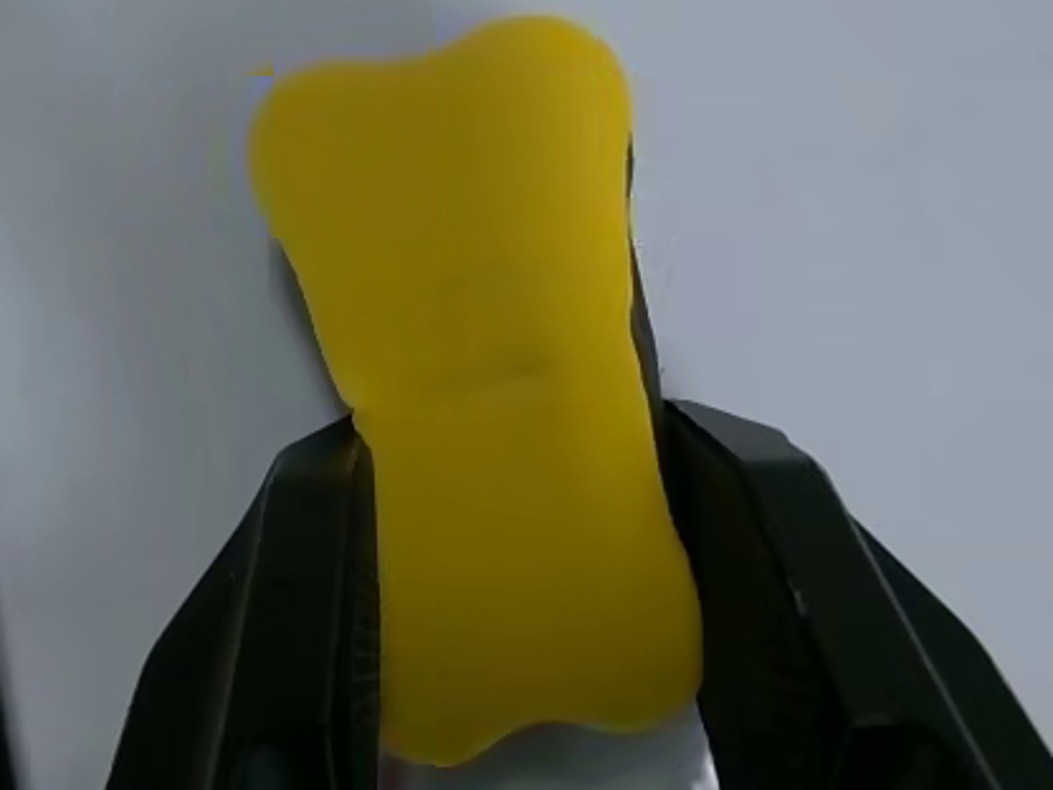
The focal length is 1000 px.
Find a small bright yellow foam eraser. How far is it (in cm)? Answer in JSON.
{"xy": [477, 401], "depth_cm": 8.8}
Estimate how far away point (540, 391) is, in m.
0.087
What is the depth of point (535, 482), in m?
0.086
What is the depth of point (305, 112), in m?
0.094
